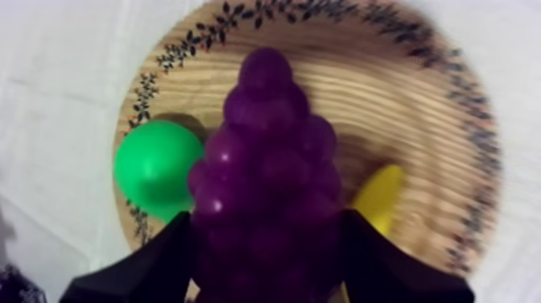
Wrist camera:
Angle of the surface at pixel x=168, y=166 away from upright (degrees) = 59°
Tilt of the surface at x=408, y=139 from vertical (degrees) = 83°
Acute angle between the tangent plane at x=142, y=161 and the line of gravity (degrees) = 74°
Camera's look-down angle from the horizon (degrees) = 74°
